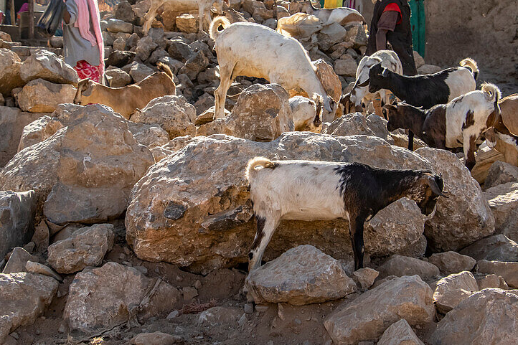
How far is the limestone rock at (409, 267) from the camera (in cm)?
307.2
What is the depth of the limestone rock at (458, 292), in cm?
270.5
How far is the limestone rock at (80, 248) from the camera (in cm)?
310.0
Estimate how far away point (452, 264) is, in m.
3.232
